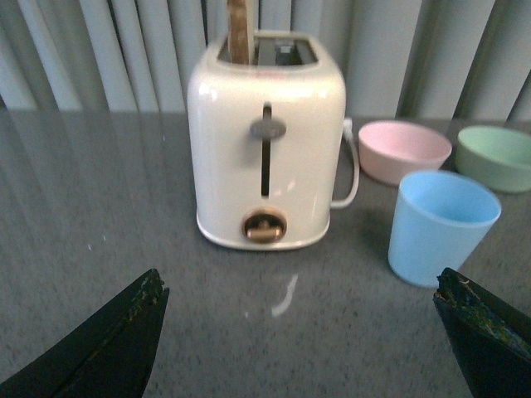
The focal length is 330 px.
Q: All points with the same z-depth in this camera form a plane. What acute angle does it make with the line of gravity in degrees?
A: approx. 35°
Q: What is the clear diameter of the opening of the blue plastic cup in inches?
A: approx. 2.8 inches
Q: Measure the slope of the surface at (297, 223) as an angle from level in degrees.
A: approx. 89°
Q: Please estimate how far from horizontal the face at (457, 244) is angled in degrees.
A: approx. 83°
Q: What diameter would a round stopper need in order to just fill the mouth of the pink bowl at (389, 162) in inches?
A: approx. 4.2 inches
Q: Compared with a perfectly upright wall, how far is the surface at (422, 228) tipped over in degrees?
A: approx. 6°
